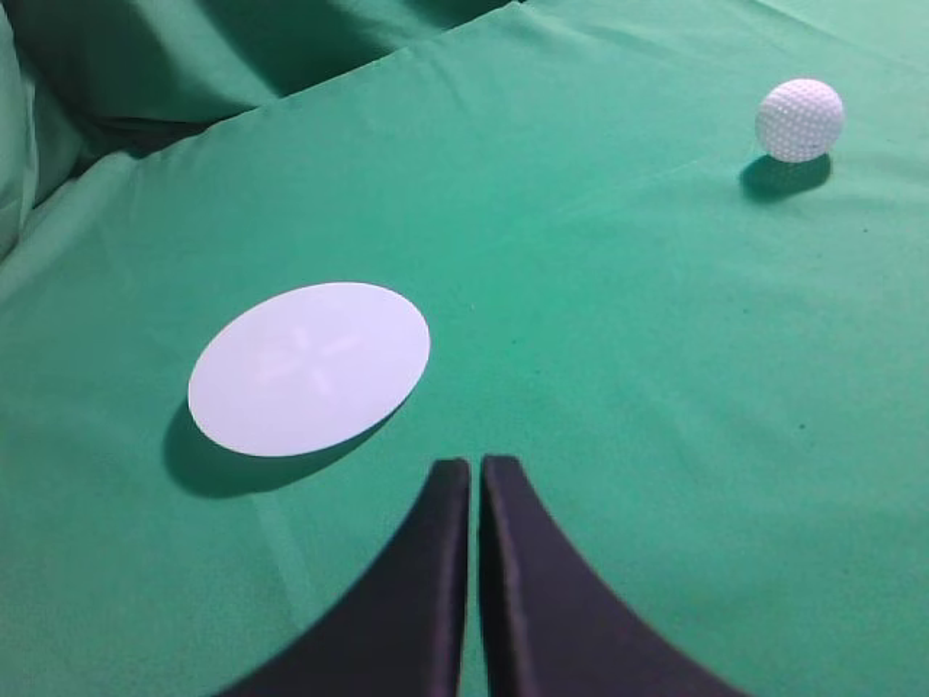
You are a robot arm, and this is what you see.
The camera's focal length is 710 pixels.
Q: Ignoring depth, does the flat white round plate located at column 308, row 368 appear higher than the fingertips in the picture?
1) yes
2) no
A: 1) yes
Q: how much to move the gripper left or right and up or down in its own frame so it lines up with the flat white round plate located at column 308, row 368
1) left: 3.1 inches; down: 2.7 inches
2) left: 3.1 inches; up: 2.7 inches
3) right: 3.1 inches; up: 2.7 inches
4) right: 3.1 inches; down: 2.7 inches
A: 1) left: 3.1 inches; down: 2.7 inches
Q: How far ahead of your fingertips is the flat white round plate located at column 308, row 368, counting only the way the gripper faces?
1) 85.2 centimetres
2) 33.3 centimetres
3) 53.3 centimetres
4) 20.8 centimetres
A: 4) 20.8 centimetres
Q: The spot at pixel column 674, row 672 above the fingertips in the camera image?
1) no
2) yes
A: 1) no
